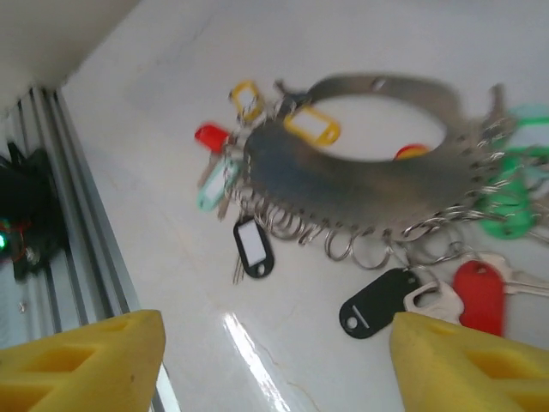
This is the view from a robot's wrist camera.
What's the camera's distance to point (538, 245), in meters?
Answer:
0.159 m
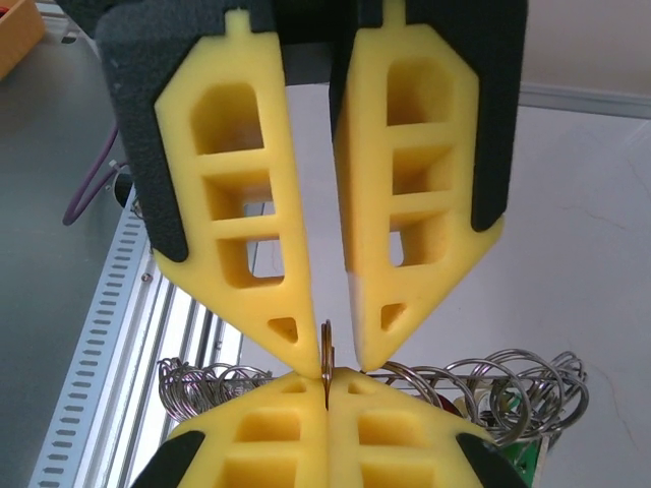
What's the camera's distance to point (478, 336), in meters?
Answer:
0.452 m
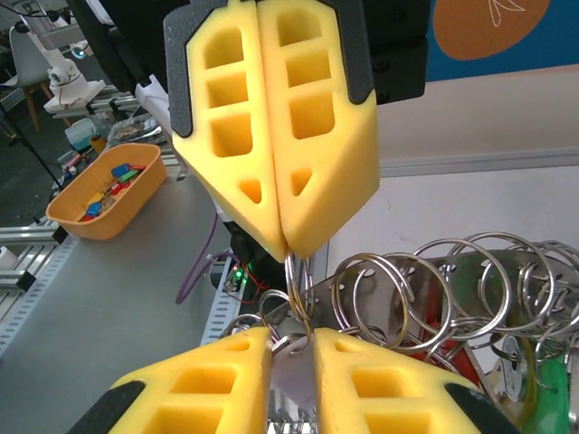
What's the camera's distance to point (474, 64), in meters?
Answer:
0.595 m
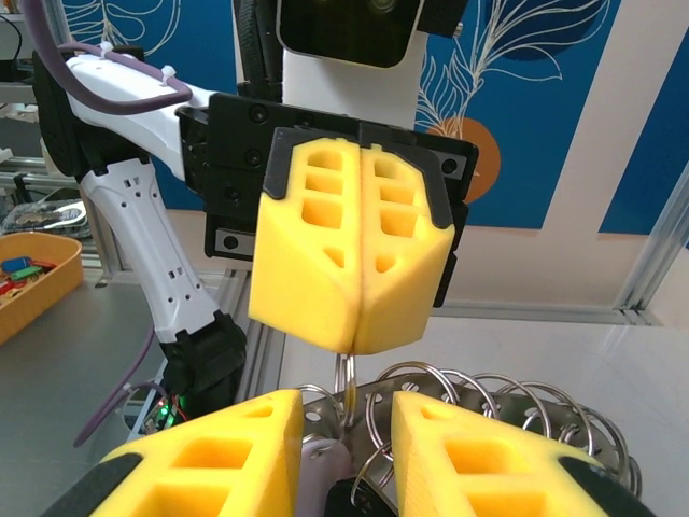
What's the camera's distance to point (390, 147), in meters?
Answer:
0.132 m
